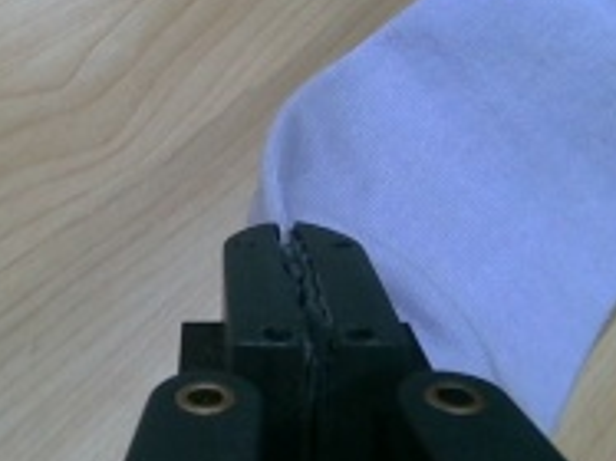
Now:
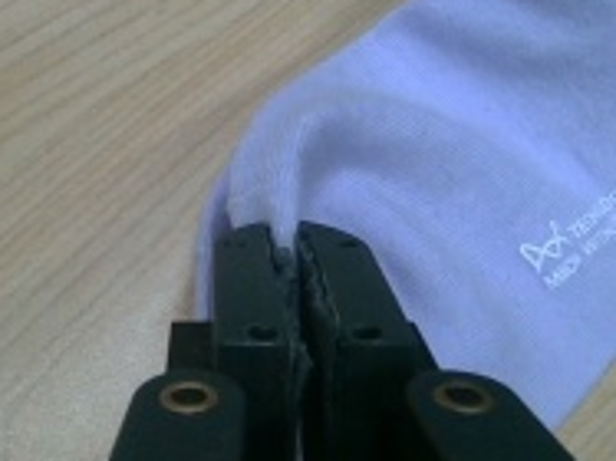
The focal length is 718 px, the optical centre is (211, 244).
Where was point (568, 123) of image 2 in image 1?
out of view
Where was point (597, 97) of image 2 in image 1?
hidden
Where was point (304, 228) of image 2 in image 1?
on the gripper
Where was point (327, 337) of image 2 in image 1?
on the gripper
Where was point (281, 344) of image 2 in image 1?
on the gripper
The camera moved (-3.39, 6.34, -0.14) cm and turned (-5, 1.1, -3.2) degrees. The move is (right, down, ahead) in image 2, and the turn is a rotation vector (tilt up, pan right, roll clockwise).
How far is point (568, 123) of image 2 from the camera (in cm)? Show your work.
Match in image 1: out of view, so can't triangulate
Depth by eye ≈ 15.2 cm
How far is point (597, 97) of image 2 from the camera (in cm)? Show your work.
Match in image 1: hidden, so can't triangulate
Depth by eye ≈ 15.3 cm
